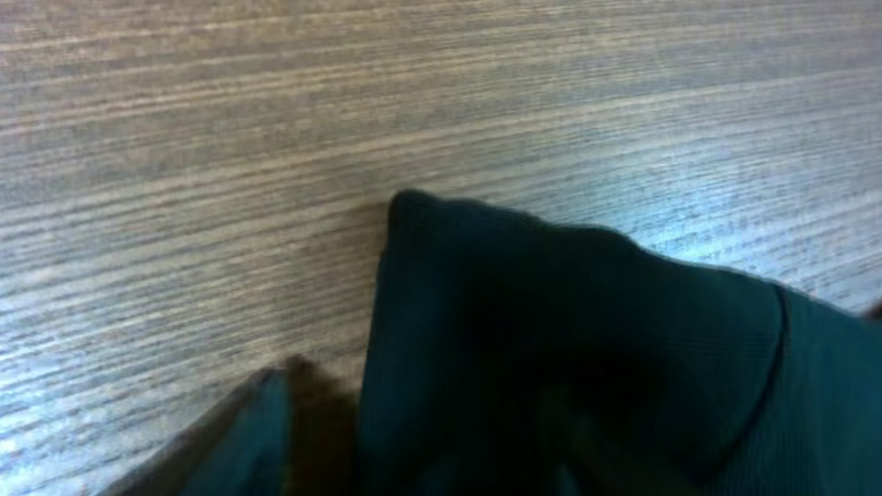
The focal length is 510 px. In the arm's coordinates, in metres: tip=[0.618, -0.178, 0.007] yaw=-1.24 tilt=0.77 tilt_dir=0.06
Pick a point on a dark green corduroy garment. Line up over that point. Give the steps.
Dark green corduroy garment: at (594, 368)
Going straight down, the gripper lands at: (396, 389)
Offset right in the picture ~ 0.046 m
Offset up in the picture ~ 0.004 m
Picture right, in the arm's axes = (cos(yaw), sin(yaw)) = (cos(-1.24), sin(-1.24)) = (0.325, -0.946)
Picture up, in the arm's axes = (-sin(yaw), cos(yaw)) = (0.946, 0.325)
Move = offset right * picture right + offset up * picture up = 0.046 * (0.325, -0.946) + 0.004 * (0.946, 0.325) = (0.019, -0.042) m
Goal = tip + move = (0.618, -0.178) + (0.019, -0.042) = (0.637, -0.220) m
Distance to move = sqrt(0.019**2 + (-0.042)**2) = 0.046 m
Lined up before the move (within 0.02 m)? 0.046 >= 0.02, so no
